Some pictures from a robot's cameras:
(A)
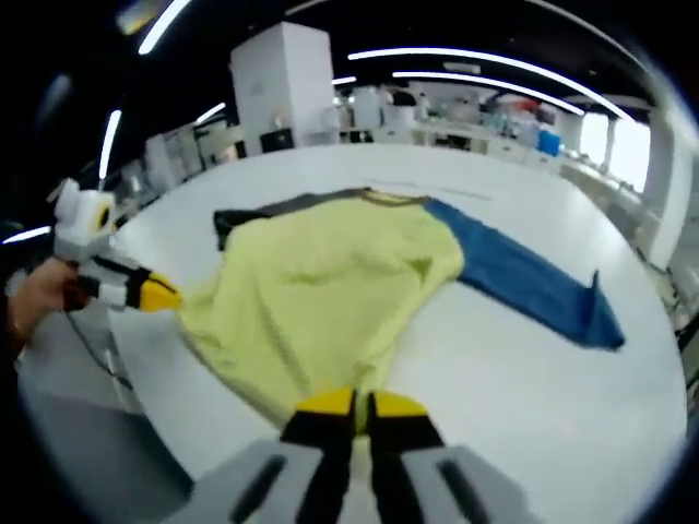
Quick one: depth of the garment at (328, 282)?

It's roughly 0.235 m from the lens.

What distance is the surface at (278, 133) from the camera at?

I'd estimate 2.140 m.

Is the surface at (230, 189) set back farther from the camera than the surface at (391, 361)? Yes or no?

Yes.

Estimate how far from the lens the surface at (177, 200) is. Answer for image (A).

I'd estimate 0.787 m.

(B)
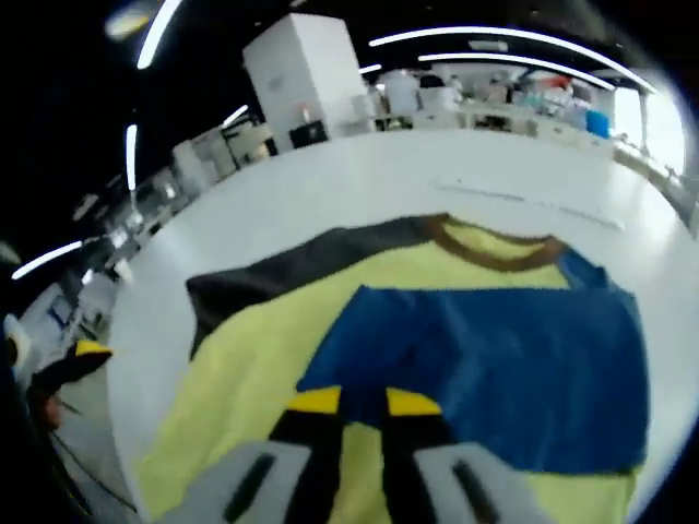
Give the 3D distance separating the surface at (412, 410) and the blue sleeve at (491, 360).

Close to 0.059 m.

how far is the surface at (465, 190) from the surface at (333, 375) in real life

roughly 0.301 m

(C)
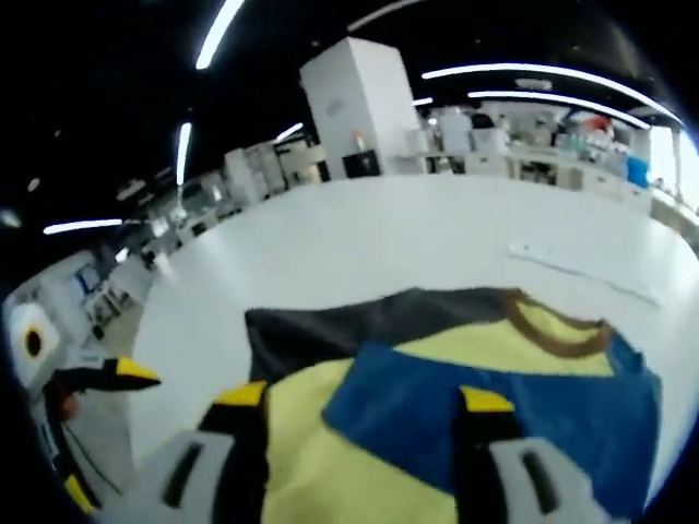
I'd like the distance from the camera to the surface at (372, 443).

Approximately 0.127 m.

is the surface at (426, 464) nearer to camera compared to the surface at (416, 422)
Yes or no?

Yes.

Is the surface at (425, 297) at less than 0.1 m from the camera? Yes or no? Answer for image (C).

No.

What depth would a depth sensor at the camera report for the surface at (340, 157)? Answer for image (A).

It's about 0.747 m away.

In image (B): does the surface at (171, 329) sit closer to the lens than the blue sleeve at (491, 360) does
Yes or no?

No.

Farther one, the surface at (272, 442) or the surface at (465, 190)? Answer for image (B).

The surface at (465, 190) is further away.

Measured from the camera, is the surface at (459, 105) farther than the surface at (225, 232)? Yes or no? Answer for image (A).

Yes.

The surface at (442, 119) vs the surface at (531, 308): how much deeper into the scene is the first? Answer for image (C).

1.504 m farther.

